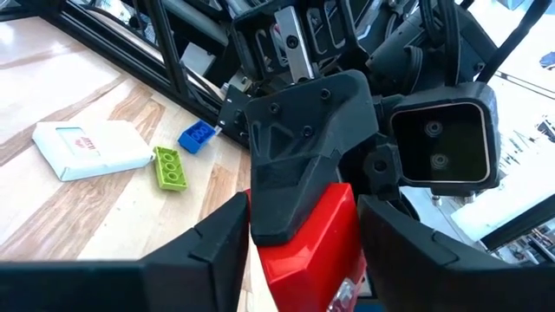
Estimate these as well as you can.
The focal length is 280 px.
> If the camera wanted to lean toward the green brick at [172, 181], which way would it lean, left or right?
left
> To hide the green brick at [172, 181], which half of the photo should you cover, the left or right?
left
